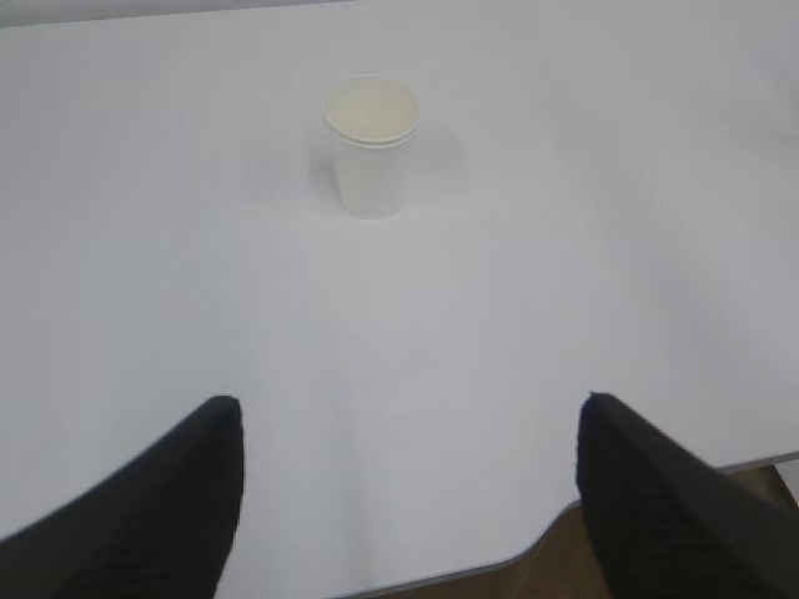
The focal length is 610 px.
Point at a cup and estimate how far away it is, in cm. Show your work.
Position in the image: (370, 112)
Endpoints: (371, 75), (371, 217)
Apparent span = 217 - 75 = 142 px
True span ~ 10.5 cm
Distance from the camera = focal length * true span / apparent span = 610 * 10.5 / 142 = 45.1 cm
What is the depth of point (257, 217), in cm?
47.5
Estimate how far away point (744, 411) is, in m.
0.385
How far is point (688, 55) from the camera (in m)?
0.625
